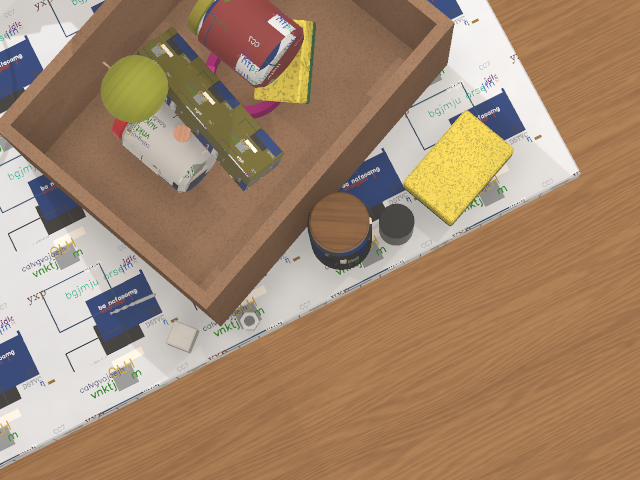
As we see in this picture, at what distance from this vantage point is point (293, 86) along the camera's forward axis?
185.0 cm

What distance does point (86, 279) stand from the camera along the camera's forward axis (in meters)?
1.899

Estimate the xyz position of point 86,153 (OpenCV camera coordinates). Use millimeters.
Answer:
(-269, -100, 1919)

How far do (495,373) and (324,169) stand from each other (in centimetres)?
97.1

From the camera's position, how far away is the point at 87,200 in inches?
68.49

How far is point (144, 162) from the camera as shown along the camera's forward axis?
1.874 meters

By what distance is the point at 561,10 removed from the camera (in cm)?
271.3

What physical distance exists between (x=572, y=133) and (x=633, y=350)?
361 mm

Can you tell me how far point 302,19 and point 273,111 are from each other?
114 mm

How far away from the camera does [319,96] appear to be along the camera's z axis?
1.921 meters

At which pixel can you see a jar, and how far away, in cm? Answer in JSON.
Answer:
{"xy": [165, 149], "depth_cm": 184.8}

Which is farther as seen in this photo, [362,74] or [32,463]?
[32,463]

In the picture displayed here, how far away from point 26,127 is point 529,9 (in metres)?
1.154

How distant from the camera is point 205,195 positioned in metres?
1.907

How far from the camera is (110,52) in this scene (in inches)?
73.32

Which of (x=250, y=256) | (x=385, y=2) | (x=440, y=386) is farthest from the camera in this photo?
(x=440, y=386)

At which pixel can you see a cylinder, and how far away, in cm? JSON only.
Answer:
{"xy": [396, 224], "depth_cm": 184.4}

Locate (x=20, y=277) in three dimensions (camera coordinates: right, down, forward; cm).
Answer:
(-34.2, 4.3, 190.2)

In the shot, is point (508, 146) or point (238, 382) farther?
point (238, 382)
